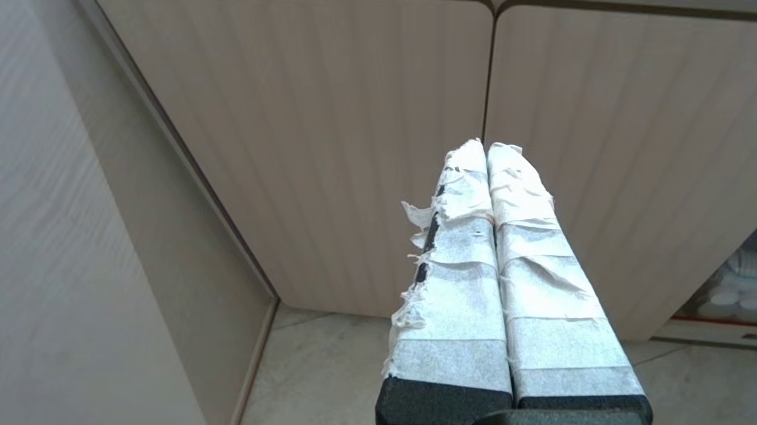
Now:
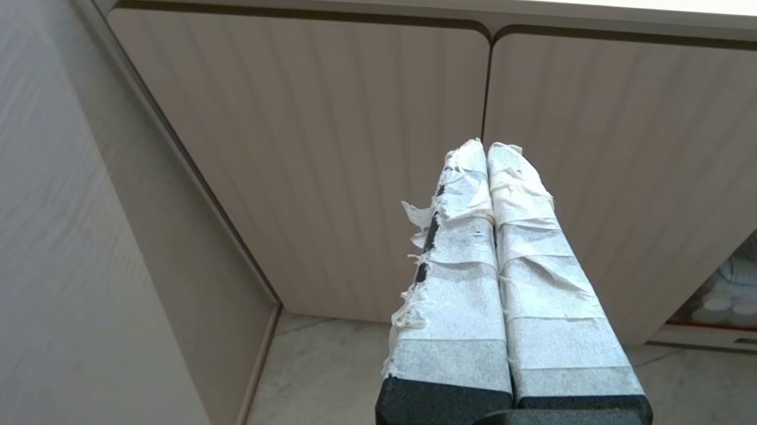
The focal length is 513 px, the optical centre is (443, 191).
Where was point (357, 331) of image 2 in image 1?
[356, 325]
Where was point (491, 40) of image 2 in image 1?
[495, 14]
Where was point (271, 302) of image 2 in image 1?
[268, 296]
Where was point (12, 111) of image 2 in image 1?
out of view
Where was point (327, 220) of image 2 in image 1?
[324, 209]
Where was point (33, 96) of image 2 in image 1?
[15, 71]
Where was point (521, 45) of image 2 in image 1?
[525, 20]
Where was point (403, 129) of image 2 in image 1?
[402, 110]
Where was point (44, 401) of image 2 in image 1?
[28, 391]
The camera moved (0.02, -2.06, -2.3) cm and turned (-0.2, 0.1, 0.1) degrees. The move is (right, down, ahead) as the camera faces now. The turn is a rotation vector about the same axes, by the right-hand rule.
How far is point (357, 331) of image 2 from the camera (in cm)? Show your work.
In image 1: (356, 325)
Lens distortion: small
Corrected for the turn = (356, 325) rotated by (0.2, -0.1, -0.1) degrees = (355, 323)
Shift in y = 323 - 331 = -8 px, too small to triangulate
Estimated depth ≈ 124.1 cm
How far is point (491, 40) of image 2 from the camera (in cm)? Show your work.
In image 1: (495, 14)
Lens distortion: small
Corrected for the turn = (495, 14) rotated by (0.2, -0.1, -0.1) degrees = (494, 12)
Shift in y = 12 - 40 = -28 px
Pixels from centre = 12 - 191 = -179 px
Depth = (focal length × move down - pixels from centre × move ahead) / shift = (513 × (-2.06) - (-179) × (-2.3)) / (-28) = (-1056.78 - 411.7) / (-28) = -1468.48 / (-28) = 52.4 cm
